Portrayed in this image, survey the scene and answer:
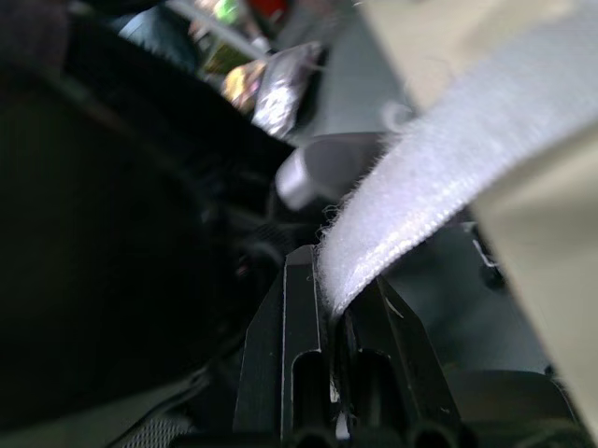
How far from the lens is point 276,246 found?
0.286 meters

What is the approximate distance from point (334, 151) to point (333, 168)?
0.77 inches

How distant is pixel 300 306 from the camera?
6.9 cm

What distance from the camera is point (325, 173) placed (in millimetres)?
343

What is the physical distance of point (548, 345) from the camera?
11.6cm

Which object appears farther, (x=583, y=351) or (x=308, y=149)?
(x=308, y=149)

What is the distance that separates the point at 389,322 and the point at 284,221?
11.42 inches

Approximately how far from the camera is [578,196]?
0.384 feet

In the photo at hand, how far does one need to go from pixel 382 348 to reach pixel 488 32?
5.87 inches

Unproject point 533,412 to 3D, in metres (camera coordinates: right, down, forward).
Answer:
(0.053, 0.042, 0.083)

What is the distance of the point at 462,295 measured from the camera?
810mm

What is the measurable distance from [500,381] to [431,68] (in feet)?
0.446

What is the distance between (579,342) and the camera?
11.1 cm

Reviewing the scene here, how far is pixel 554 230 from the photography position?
12.1cm

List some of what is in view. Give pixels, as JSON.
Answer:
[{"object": "hanging fuzzy strap", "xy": [440, 188]}]

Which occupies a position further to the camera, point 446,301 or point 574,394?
point 446,301

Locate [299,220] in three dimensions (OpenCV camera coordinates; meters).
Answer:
(-0.002, -0.006, 0.354)
